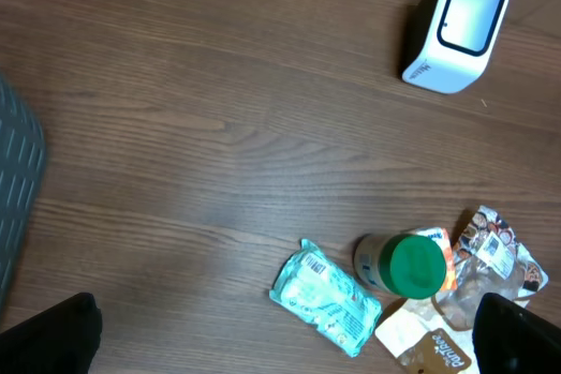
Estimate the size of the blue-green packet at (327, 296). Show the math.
True size ≈ 12.1 cm
Edges: (285, 266), (373, 330)
Size in the image = sqrt((373 - 285)^2 + (330 - 266)^2) = 109 px
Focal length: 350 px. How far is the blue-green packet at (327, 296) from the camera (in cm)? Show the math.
Distance from the camera = focal length * true size / size in the image = 350 * 12.1 / 109 = 38.9 cm
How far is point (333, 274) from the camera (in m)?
0.394
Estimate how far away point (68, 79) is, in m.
0.382
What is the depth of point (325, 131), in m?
0.440
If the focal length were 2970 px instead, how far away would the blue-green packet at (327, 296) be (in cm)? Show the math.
Distance from the camera = focal length * true size / size in the image = 2970 * 12.1 / 109 = 329.7 cm
